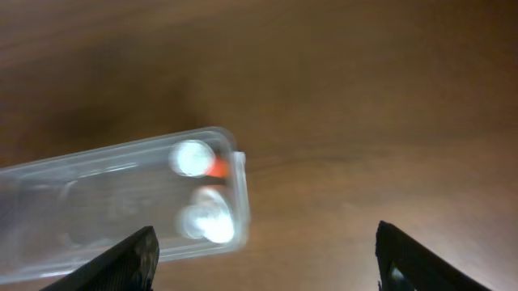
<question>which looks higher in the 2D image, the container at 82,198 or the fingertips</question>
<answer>The container at 82,198 is higher in the 2D image.</answer>
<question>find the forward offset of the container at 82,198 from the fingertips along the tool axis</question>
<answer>The container at 82,198: 26.1cm.</answer>
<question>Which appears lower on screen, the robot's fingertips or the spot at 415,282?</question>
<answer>The spot at 415,282 is lower in the image.</answer>
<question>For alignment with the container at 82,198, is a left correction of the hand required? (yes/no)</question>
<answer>Yes</answer>
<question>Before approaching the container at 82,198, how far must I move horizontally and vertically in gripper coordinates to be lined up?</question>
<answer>It's 27.4cm to the left and 17.4cm down in the gripper's frame.</answer>
